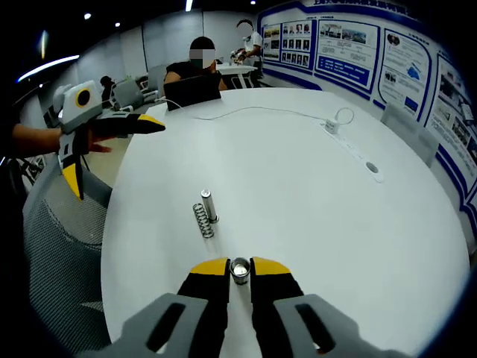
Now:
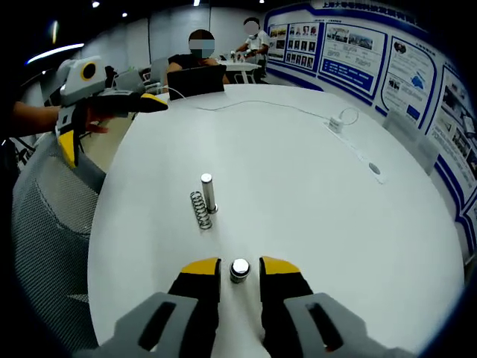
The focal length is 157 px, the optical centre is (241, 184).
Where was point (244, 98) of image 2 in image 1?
[241, 104]
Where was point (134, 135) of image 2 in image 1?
[136, 148]
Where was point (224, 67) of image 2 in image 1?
[220, 74]
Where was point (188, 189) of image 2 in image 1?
[191, 201]
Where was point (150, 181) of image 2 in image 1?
[155, 194]
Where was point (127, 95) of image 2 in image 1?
[124, 117]
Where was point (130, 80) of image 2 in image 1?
[128, 90]
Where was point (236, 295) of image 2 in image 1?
[240, 296]
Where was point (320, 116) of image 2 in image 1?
[317, 118]
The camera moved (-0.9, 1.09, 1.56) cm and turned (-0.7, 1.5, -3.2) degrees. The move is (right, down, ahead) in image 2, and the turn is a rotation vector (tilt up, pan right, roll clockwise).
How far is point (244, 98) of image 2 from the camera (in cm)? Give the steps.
In image 1: (241, 104)
Lens distortion: too large to triangulate
Depth ~ 51.0 cm
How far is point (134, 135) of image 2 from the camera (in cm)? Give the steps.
In image 1: (136, 148)
Lens distortion: too large to triangulate
Depth ~ 32.9 cm
